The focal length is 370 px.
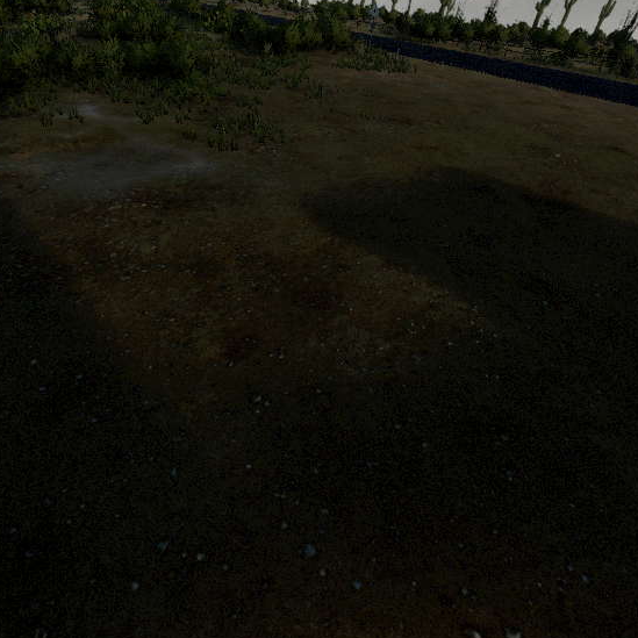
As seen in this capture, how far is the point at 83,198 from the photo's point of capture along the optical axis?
7.26 meters

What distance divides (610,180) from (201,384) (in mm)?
11986

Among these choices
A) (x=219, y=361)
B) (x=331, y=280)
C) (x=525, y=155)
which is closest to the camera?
(x=219, y=361)

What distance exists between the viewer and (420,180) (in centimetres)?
949

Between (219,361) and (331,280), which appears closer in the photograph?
(219,361)

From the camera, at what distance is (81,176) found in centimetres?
819

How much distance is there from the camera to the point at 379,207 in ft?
26.1

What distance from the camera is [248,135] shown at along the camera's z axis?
449 inches

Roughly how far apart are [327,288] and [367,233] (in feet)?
6.57

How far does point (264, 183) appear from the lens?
845 centimetres

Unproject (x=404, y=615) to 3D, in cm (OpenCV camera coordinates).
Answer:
(61, 211, 263)

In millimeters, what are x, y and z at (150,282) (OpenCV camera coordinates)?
(-2499, -529, 5391)

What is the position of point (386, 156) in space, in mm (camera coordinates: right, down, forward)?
(1885, -4598, 10785)

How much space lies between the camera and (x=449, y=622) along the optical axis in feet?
8.59

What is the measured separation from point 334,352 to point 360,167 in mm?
6877

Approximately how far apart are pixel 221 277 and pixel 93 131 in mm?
8664

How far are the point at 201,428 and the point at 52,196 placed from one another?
21.5ft

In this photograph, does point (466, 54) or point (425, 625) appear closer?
point (425, 625)

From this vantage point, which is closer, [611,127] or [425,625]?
[425,625]

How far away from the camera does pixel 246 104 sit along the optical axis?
46.0 feet

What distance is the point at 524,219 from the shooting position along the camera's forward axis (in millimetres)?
8175

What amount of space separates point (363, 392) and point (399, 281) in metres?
2.28

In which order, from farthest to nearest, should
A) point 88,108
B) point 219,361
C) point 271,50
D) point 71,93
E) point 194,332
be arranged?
point 271,50 → point 71,93 → point 88,108 → point 194,332 → point 219,361
